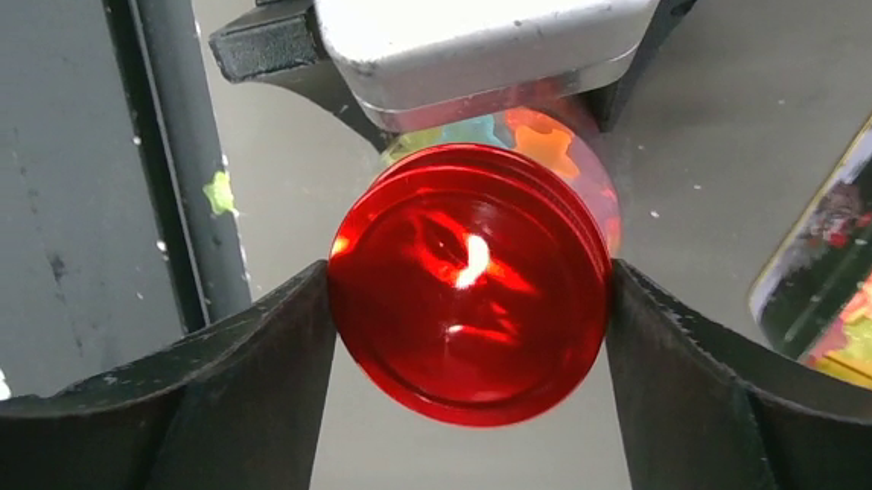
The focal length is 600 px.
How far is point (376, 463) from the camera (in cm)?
32.1
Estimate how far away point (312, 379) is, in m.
0.121
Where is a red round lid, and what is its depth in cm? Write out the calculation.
Location: (472, 265)
Endpoints: (372, 186), (574, 387)
Size in the image = √((574 − 372)² + (387 − 186)²) = 285 px
Physical size ≈ 6.4 cm
Depth = focal length × physical size / size in the image = 600 × 6.4 / 285 = 13.5 cm
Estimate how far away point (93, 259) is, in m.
0.297
